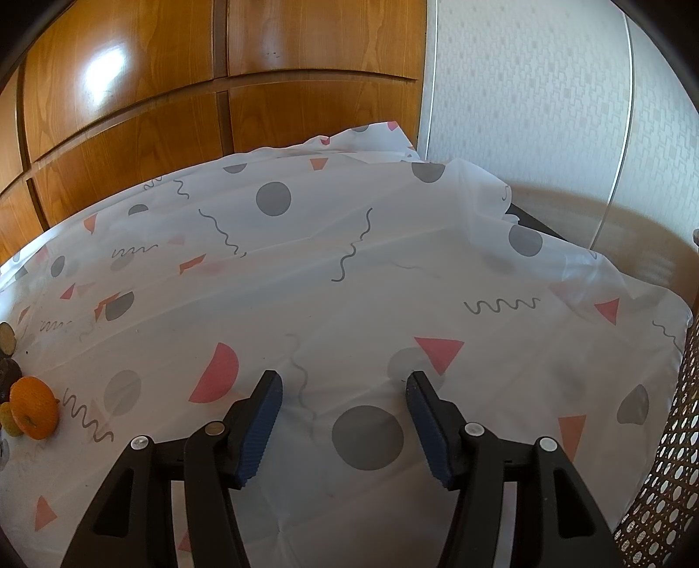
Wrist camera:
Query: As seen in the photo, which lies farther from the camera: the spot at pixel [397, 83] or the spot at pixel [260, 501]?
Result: spot at pixel [397, 83]
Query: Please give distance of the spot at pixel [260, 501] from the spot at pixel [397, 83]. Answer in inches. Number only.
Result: 24.3
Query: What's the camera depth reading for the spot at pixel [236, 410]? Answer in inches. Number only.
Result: 3.4
